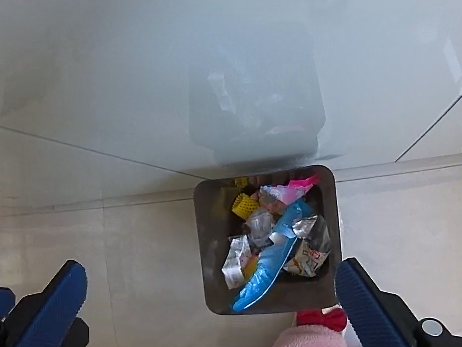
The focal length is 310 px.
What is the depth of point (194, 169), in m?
0.483
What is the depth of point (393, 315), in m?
0.070
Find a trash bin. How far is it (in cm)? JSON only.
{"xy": [293, 293], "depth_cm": 43.4}
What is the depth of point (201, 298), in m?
0.773
